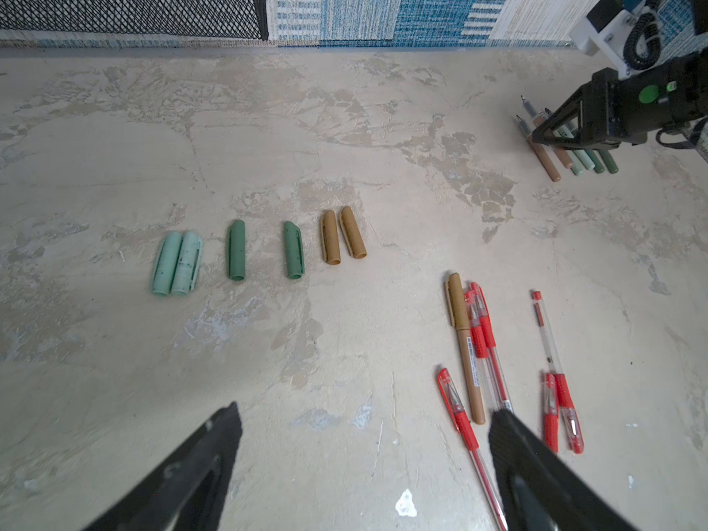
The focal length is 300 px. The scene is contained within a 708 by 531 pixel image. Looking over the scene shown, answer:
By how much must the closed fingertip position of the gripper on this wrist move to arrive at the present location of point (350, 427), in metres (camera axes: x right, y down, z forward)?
(-0.005, 0.082, 0.165)

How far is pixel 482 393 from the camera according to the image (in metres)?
0.290

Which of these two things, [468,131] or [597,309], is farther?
[468,131]

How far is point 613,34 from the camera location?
1.000 feet

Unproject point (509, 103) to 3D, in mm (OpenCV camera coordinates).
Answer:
(266, -258, 487)

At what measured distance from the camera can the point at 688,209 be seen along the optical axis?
46.1 centimetres

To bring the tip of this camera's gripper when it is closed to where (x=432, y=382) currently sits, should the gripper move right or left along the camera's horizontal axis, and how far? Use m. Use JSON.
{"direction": "right", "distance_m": 0.073}

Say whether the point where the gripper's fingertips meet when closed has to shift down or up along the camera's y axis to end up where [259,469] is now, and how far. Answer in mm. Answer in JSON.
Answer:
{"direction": "down", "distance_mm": 100}

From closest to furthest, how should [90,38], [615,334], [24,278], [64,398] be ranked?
[64,398]
[24,278]
[615,334]
[90,38]

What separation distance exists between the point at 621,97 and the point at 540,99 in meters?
0.245

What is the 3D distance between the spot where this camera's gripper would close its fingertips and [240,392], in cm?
19.6

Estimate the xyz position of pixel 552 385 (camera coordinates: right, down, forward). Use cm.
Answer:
(20.2, 11.3, 29.8)

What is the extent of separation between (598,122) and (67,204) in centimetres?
54.1

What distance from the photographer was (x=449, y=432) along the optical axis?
0.893 feet

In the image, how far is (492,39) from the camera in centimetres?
56.9

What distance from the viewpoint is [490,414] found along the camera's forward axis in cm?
28.4

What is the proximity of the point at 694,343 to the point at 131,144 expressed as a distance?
2.314ft

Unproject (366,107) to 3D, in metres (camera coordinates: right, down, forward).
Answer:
(0.019, -0.213, 0.421)

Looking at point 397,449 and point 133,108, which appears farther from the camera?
point 133,108

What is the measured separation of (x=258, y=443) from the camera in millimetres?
247

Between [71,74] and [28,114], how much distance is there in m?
0.070

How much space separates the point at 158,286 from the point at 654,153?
77.3 centimetres

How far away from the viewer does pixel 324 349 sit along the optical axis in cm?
28.2

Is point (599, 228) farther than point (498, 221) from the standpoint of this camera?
Yes

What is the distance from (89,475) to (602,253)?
57.5cm

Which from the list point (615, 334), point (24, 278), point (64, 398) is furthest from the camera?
point (615, 334)

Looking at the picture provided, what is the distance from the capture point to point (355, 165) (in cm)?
37.6
